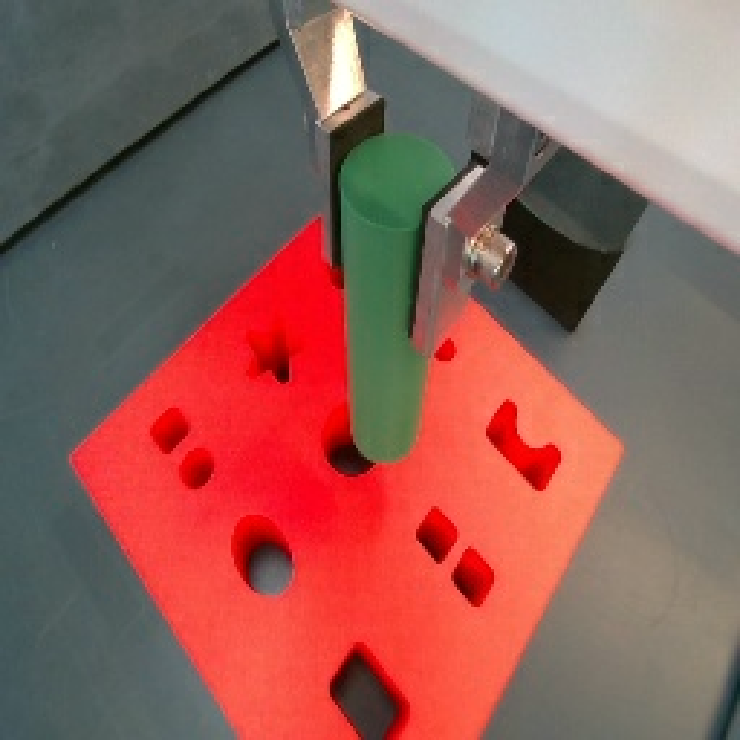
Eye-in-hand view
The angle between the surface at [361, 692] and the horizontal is 4 degrees.
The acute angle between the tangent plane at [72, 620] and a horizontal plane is 0 degrees.
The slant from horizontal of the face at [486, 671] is 1 degree.
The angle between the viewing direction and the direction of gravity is 30 degrees.
